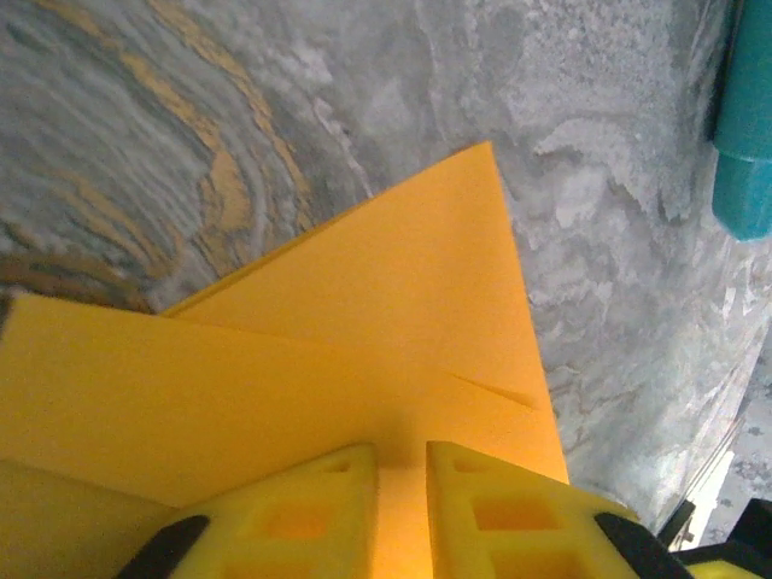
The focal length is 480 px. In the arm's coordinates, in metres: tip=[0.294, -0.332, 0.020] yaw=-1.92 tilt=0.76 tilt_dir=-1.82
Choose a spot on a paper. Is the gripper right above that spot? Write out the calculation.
Paper: pixel (362, 326)
Going straight down, the gripper lands at: (397, 467)
Error right in the image ≈ -0.007 m
Error up in the image ≈ 0.033 m
Image right, in the arm's axes = (cos(yaw), sin(yaw)) = (cos(-1.92), sin(-1.92)) = (-0.342, -0.940)
Image up, in the arm's axes = (-sin(yaw), cos(yaw)) = (0.940, -0.342)
Move = error right · image right + error up · image up = -0.007 · (-0.342, -0.940) + 0.033 · (0.940, -0.342) = (0.033, -0.005) m
New position = tip + move = (0.294, -0.332) + (0.033, -0.005) = (0.327, -0.337) m
Length of the move = √(0.033² + (-0.005)²) = 0.033 m
Lined up (within 0.02 m)? 0.033 ≥ 0.02, so no
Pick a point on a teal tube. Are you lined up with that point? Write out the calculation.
Teal tube: pixel (750, 133)
Going straight down, the gripper lands at: (397, 467)
Error right in the image ≈ 0.149 m
Error up in the image ≈ 0.056 m
Image right, in the arm's axes = (cos(yaw), sin(yaw)) = (cos(-1.92), sin(-1.92)) = (-0.342, -0.940)
Image up, in the arm's axes = (-sin(yaw), cos(yaw)) = (0.940, -0.342)
Move = error right · image right + error up · image up = 0.149 · (-0.342, -0.940) + 0.056 · (0.940, -0.342) = (0.002, -0.159) m
New position = tip + move = (0.294, -0.332) + (0.002, -0.159) = (0.296, -0.491) m
Length of the move = √(0.002² + (-0.159)²) = 0.159 m
Lined up (within 0.02 m)? 0.159 ≥ 0.02, so no
